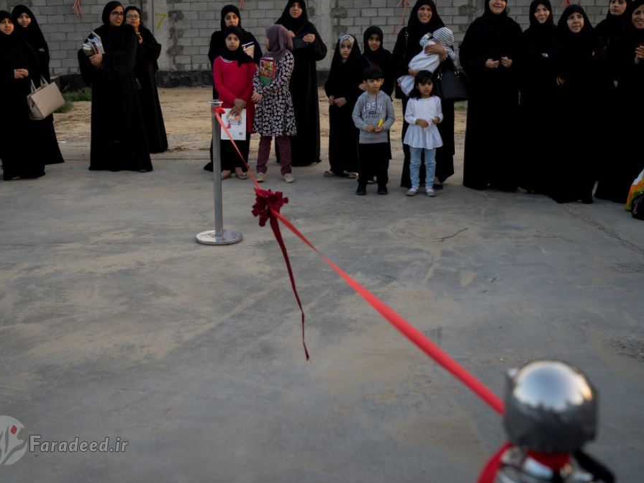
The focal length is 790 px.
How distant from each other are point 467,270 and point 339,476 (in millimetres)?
2547

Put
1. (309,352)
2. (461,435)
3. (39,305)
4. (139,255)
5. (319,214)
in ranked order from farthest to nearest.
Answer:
(319,214), (139,255), (39,305), (309,352), (461,435)

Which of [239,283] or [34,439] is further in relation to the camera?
[239,283]

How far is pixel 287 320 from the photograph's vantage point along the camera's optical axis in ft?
13.7

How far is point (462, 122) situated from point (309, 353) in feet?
31.3

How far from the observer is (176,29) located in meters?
18.0

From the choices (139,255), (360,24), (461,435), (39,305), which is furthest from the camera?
(360,24)

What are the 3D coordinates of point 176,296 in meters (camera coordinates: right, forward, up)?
(-0.84, 4.60, -0.32)

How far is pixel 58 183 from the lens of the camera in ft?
26.1

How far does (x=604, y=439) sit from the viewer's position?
9.54ft

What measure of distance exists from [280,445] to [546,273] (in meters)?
2.62

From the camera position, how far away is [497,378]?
3444mm

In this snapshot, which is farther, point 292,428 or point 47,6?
point 47,6

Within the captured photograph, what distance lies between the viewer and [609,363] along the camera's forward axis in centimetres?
360

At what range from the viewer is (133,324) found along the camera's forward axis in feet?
13.7

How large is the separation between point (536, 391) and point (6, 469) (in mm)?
2371

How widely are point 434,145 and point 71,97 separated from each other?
1160 cm

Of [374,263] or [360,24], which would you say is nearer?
[374,263]

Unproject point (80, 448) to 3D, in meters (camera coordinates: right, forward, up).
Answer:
(-0.89, 2.92, -0.76)

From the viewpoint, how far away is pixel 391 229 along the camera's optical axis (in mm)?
6057

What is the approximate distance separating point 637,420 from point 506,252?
2433mm

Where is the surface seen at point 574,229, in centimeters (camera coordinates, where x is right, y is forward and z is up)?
(193, 598, 9)

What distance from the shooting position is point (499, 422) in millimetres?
3106
